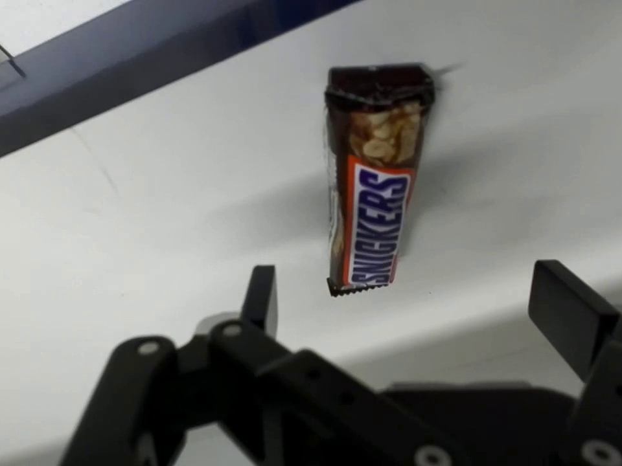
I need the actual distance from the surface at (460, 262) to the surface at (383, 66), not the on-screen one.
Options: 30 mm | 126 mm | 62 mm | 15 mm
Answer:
126 mm
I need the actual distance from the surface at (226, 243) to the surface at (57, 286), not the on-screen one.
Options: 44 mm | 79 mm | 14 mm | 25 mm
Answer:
79 mm
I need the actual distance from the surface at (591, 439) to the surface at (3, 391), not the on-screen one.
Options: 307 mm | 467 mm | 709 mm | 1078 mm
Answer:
307 mm
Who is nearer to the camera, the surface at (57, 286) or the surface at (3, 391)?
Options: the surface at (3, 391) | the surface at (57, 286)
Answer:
the surface at (57, 286)
